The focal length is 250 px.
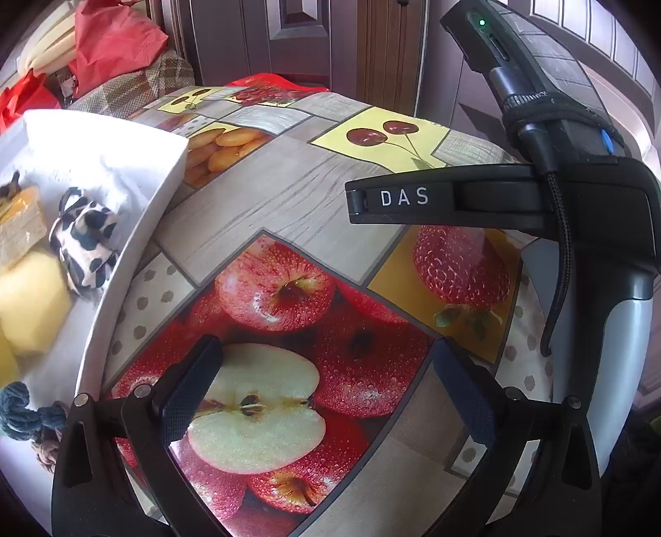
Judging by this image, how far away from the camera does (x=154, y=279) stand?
13.6 cm

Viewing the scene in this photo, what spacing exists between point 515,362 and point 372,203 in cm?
11.4

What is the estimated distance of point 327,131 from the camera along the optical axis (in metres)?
0.233

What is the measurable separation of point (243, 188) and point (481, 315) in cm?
18.5

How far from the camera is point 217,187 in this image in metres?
0.187

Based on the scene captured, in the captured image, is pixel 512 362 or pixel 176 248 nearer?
pixel 512 362

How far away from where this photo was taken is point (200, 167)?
209mm

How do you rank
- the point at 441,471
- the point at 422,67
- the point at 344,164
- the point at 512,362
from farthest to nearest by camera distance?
the point at 422,67
the point at 344,164
the point at 512,362
the point at 441,471

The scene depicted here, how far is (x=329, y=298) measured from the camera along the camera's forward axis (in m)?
0.128

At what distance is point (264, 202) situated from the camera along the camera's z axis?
17.2cm

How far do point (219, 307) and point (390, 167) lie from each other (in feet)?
0.536

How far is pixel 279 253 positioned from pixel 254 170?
9.7cm

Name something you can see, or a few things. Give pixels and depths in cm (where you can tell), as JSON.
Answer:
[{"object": "white box", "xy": [136, 231], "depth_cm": 12.0}, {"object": "black-and-white spotted cloth toy", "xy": [85, 244]}, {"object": "blue rope toy", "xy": [21, 413]}, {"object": "tan sponge", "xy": [21, 231]}]

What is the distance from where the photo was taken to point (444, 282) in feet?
0.437

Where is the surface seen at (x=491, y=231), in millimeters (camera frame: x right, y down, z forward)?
(120, -29, 157)

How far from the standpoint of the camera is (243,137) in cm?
23.4

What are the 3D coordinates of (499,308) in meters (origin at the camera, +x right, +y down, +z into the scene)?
(0.100, 0.022, 0.123)

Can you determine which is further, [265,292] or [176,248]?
[176,248]
